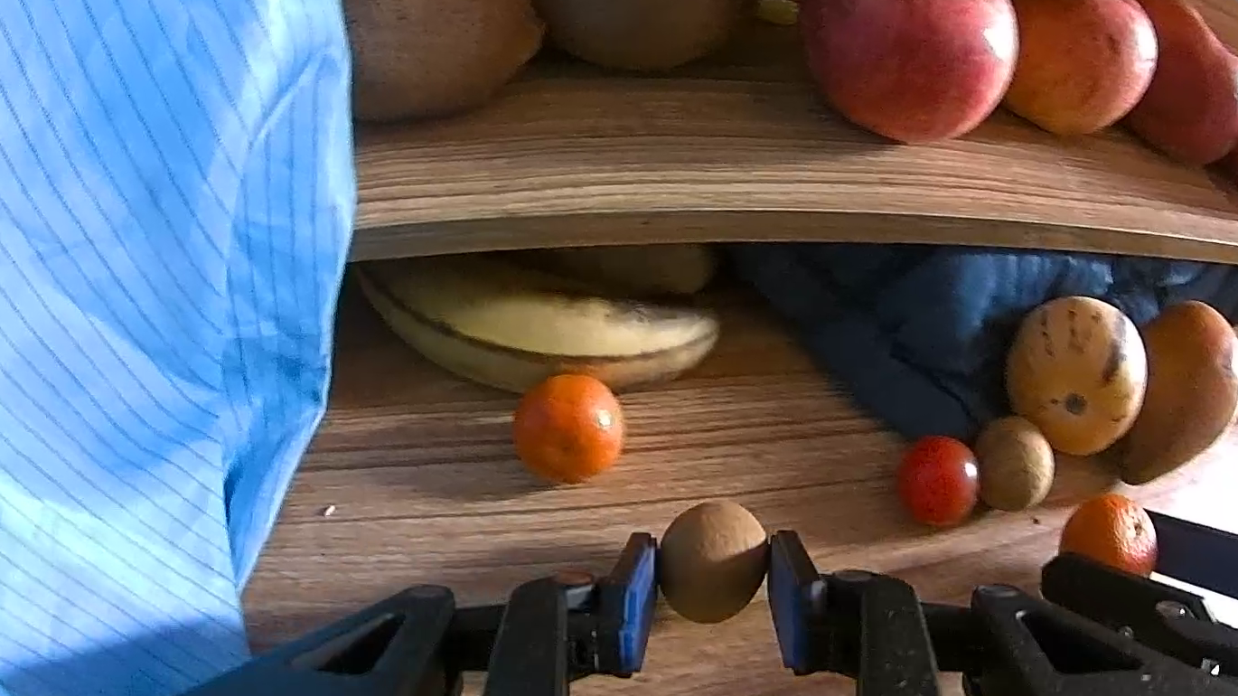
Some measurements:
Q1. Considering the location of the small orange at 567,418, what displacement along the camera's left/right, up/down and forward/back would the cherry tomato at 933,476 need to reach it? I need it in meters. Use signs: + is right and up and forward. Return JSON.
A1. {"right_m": -0.100, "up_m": 0.017, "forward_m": -0.014}

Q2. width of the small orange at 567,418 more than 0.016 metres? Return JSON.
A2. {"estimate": true}

